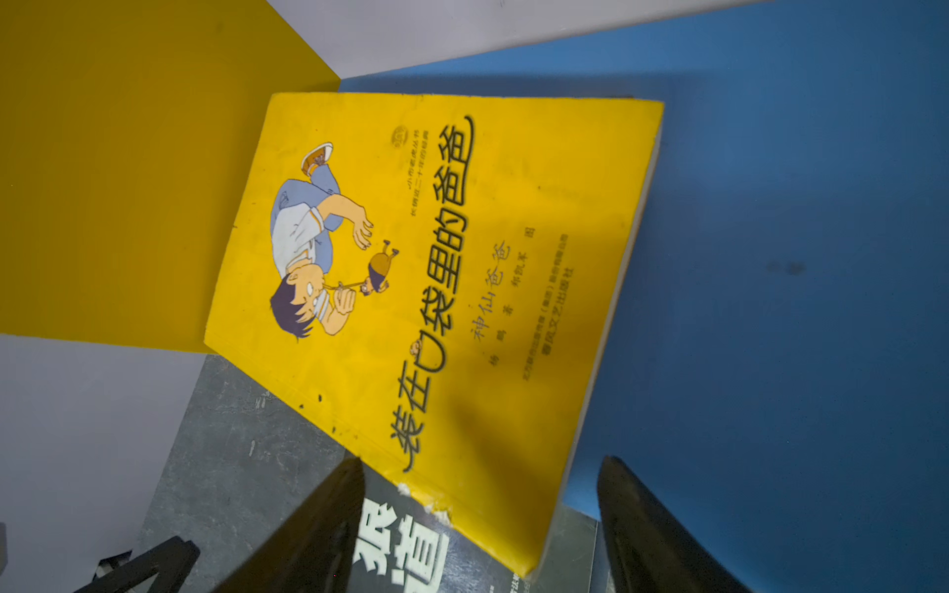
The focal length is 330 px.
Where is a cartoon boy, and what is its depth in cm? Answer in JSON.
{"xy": [311, 208], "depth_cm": 16.4}
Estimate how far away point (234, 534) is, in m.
0.375
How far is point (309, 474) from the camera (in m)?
0.351
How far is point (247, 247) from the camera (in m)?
0.183
